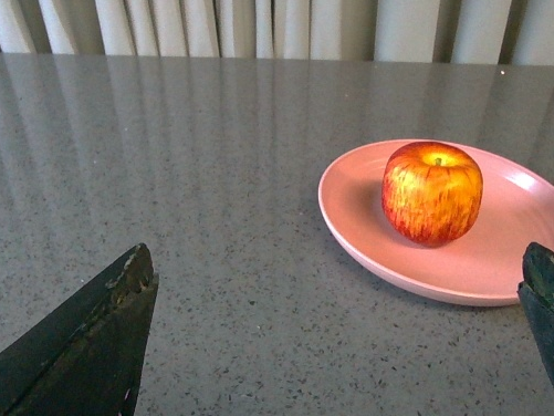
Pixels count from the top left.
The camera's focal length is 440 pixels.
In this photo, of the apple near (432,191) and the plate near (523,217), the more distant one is the plate.
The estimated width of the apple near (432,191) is 7 cm.
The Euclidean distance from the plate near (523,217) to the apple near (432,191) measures 12 cm.
